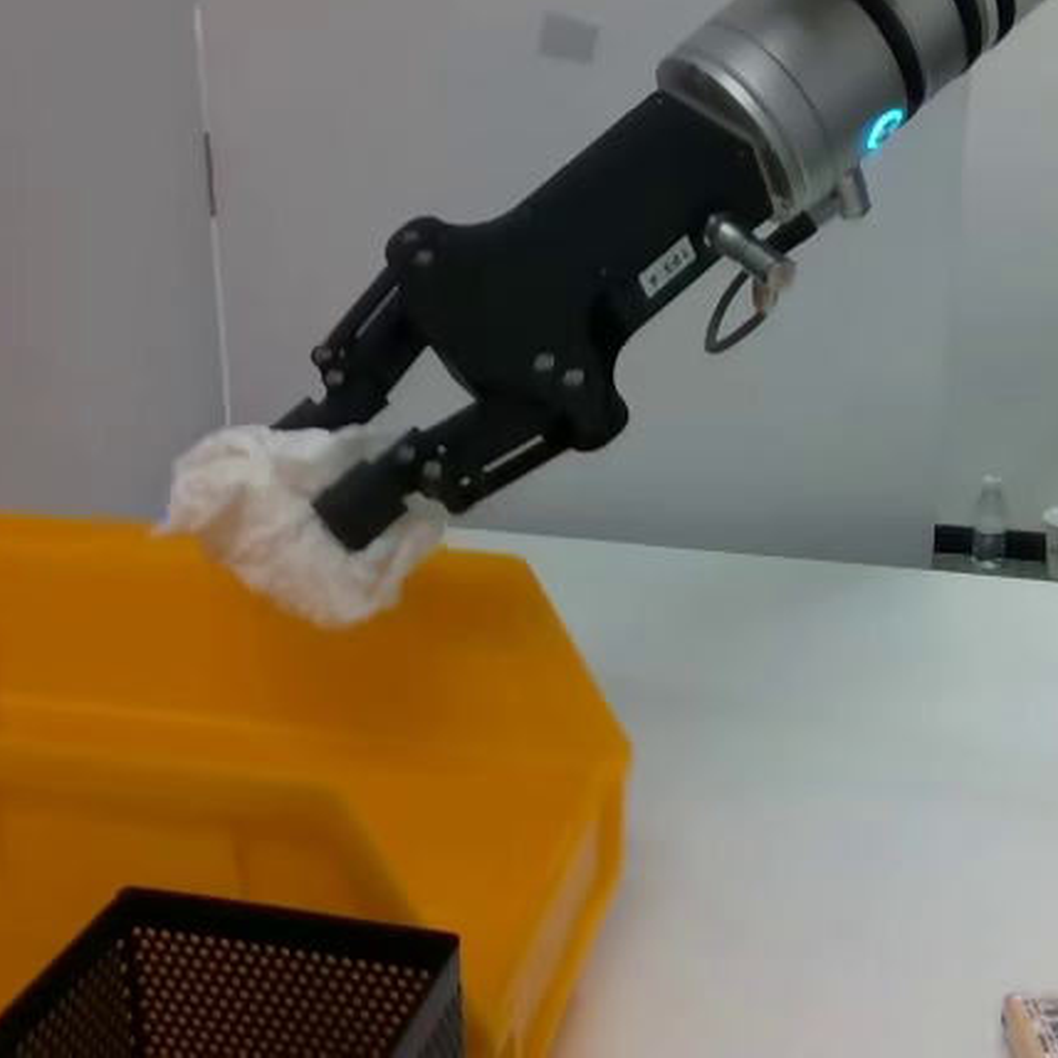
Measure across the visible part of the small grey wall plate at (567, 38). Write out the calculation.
Real span ≈ 3.0 cm
Opposite edges: (539, 31), (597, 46)
Span in pixels = √((597 − 539)² + (46 − 31)²) = 60 px
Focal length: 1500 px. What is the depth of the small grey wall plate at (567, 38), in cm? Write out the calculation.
Depth = focal length × real span / span in pixels = 1500 × 3.0 / 60 = 75.0 cm
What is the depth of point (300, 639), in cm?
46.2
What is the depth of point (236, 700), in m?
0.472
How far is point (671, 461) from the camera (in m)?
0.831
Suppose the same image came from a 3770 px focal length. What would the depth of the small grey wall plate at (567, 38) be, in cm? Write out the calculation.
Depth = focal length × real span / span in pixels = 3770 × 3.0 / 60 = 188.5 cm
